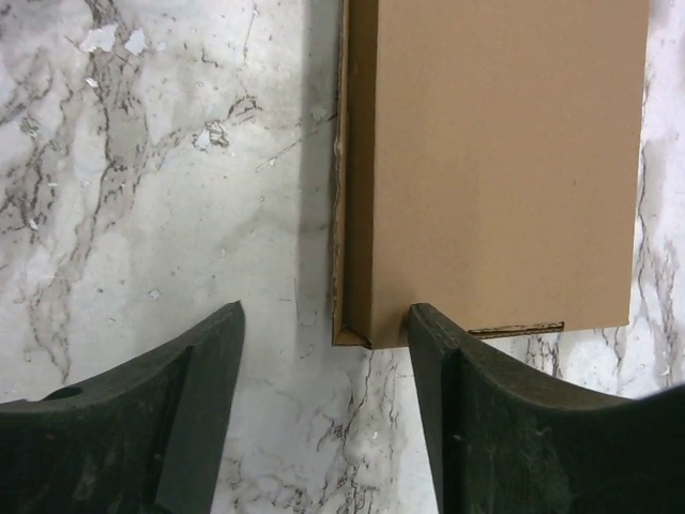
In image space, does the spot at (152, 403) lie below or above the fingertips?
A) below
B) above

A)

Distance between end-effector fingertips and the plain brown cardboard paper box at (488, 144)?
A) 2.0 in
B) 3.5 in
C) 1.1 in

B)

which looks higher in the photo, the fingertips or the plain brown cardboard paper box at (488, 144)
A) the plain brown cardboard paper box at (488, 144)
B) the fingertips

A)

